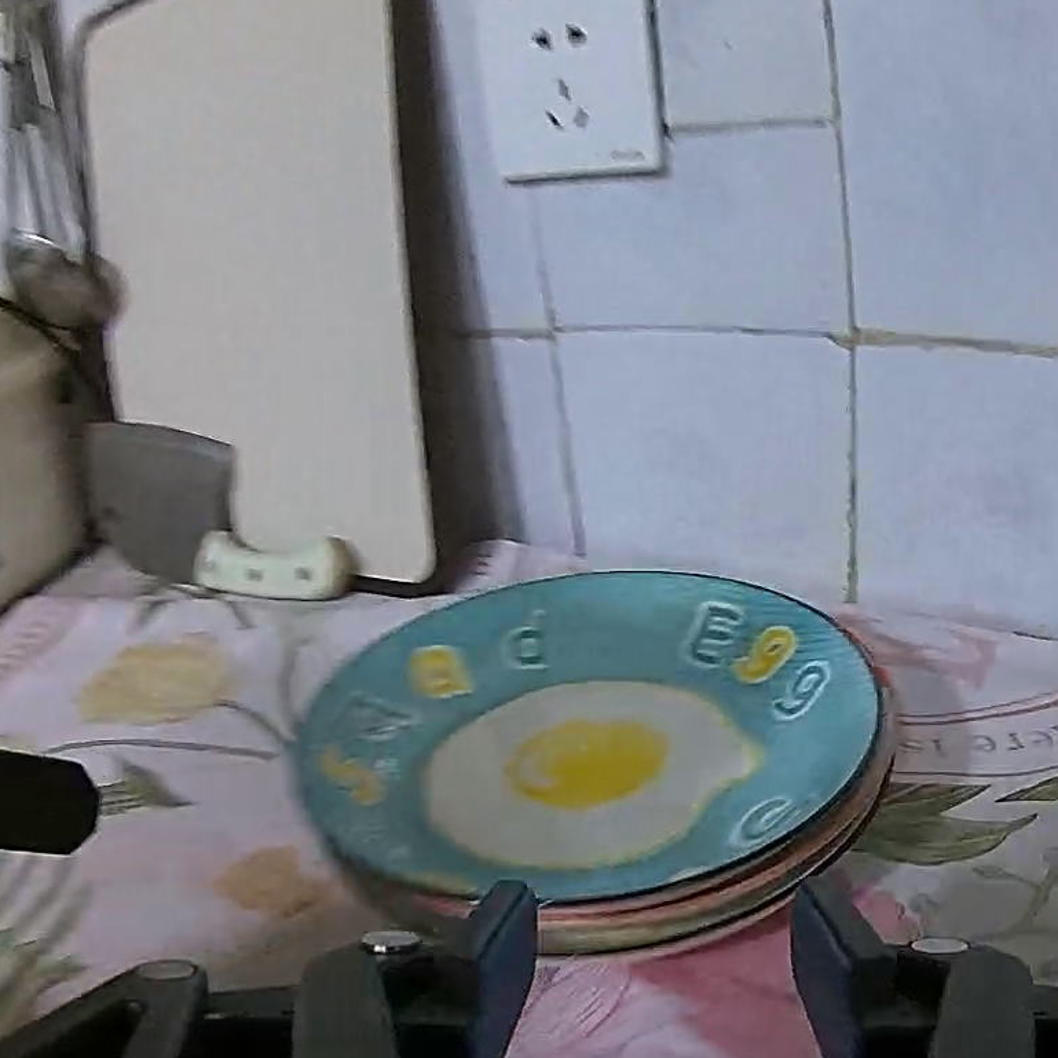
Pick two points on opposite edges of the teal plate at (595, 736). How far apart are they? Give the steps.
True size ≈ 19.6 cm
Edges: (298, 776), (879, 697)
Size in the image = √((879 - 298)² + (776 - 697)²) = 586 px
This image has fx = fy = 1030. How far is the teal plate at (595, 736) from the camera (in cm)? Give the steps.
Distance = focal length · true size / size in the image = 1030 · 19.6 / 586 = 34.5 cm
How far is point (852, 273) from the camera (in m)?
0.41
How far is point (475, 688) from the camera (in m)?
0.41
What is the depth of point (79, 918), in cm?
34.6
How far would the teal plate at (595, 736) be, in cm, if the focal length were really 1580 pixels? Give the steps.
Distance = focal length · true size / size in the image = 1580 · 19.6 / 586 = 52.8 cm
